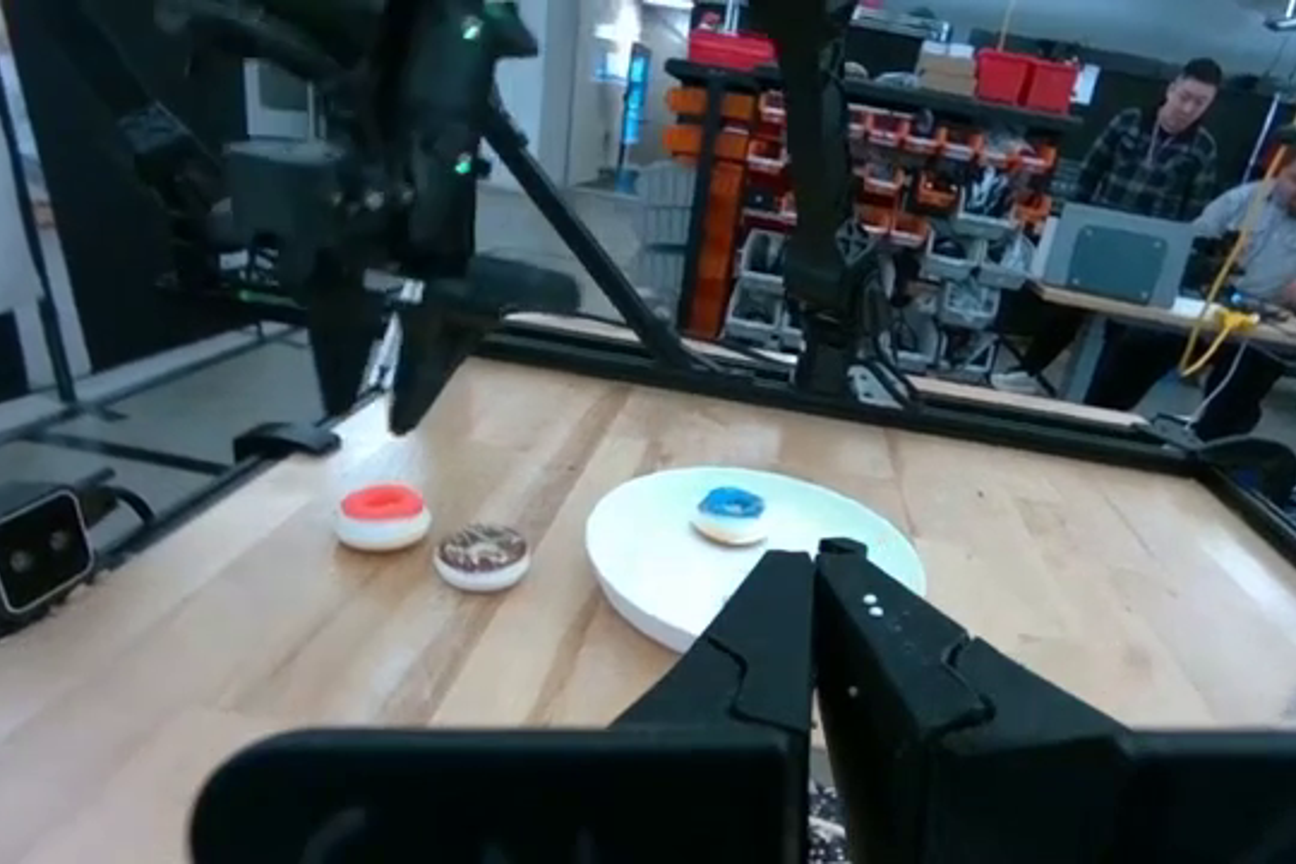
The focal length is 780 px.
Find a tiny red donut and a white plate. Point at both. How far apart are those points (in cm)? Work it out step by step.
Tiny red donut: at (385, 502), depth ~ 42.8 cm
White plate: at (668, 572), depth ~ 42.9 cm
Offset across the image ~ 16.1 cm
Depth offset = 42.9 - 42.8 = 0.1 cm
Distance = sqrt(offset across the image**2 + depth offset**2) = sqrt(16.1**2 + 0.1**2) = 16.1 cm
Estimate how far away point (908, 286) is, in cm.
208.0
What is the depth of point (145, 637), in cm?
33.3
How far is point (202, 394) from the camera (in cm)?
231.5
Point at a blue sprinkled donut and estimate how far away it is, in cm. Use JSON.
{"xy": [726, 502], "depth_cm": 48.0}
